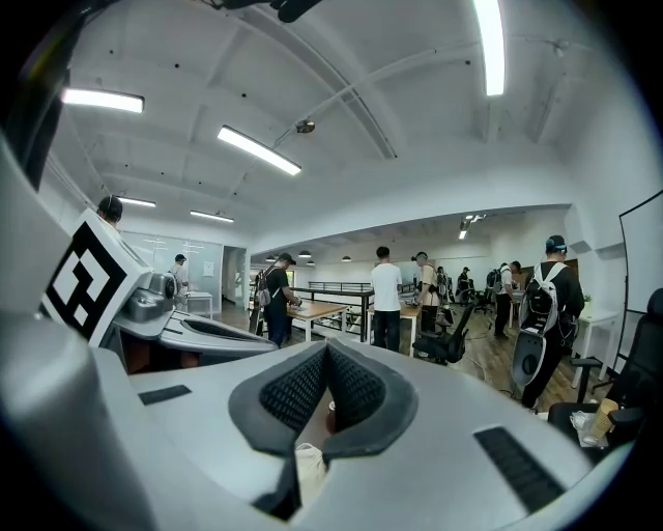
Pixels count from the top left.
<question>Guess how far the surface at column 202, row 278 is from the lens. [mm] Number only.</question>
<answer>4003</answer>
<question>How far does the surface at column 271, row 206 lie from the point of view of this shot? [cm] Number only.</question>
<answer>459.1</answer>
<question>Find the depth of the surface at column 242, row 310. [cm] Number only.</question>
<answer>491.1</answer>
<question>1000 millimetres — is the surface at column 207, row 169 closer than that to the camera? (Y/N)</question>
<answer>N</answer>
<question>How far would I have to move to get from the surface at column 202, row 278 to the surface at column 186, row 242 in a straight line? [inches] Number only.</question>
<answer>47.1</answer>
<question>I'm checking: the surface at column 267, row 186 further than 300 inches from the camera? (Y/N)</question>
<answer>N</answer>
